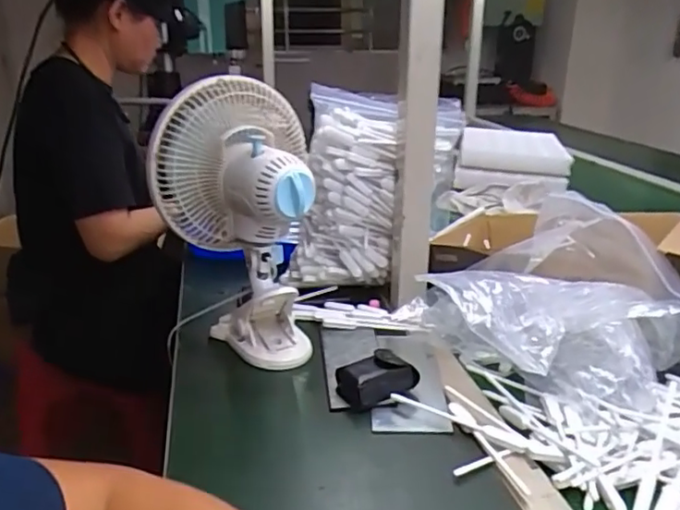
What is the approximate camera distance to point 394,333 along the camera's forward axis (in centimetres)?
78.2

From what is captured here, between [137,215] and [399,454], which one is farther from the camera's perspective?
[137,215]

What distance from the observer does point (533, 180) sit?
136.8 cm

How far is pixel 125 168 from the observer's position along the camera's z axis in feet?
3.60

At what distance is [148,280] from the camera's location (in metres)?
1.06

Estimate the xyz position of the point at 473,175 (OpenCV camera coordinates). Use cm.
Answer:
(31.4, -18.8, 141.8)

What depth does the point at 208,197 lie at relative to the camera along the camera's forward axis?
0.69m

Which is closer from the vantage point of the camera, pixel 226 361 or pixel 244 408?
pixel 244 408

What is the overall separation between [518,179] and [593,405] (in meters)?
0.86

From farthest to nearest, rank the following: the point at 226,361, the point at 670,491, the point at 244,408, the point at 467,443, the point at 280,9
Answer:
1. the point at 280,9
2. the point at 226,361
3. the point at 244,408
4. the point at 467,443
5. the point at 670,491

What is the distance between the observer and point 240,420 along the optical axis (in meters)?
0.65

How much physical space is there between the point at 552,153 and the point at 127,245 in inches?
39.59

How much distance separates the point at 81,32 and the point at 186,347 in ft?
2.11

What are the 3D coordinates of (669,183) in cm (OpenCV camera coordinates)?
(87.2, -19.0, 159.6)

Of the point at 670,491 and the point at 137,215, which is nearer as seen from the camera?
the point at 670,491

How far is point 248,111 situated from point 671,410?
0.55 meters

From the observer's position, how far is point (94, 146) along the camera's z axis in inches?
42.85

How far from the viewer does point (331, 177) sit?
770mm

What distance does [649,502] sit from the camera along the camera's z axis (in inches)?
19.89

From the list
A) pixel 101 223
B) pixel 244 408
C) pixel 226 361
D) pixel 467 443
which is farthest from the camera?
pixel 101 223

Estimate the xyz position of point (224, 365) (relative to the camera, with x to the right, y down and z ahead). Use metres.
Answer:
(-0.138, 0.133, 0.723)

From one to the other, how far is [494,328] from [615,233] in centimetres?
18.4

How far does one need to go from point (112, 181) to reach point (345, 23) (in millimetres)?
1950
